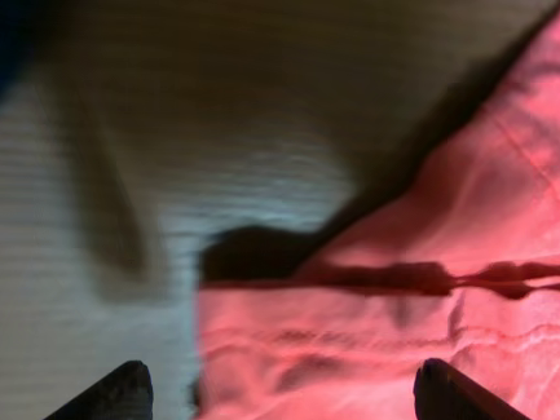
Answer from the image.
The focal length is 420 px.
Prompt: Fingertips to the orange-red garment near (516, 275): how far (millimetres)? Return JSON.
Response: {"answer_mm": 81}

